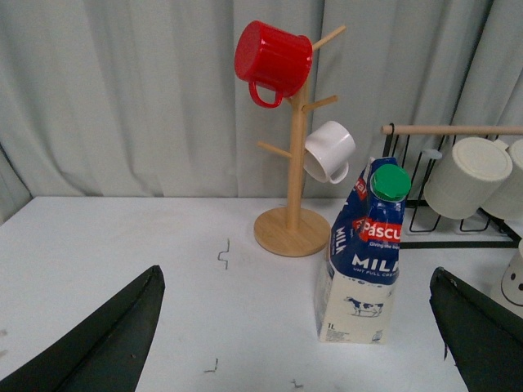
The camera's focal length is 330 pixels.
From the camera's view, the space between the green cap at <391, 180> and the cup lies on which side of the cup, right or left?
A) left
B) right

B)

An arrow in the image starts at the cup and ends at the green cap at <391, 180>. Ignoring vertical movement, which way does it point, left or right?
A) left
B) right

B)

If rows were numbered upward starting from the bottom edge, which of the cup or the green cap at <391, 180> would be in a lower-numbered row?
A) the green cap
B) the cup

A)

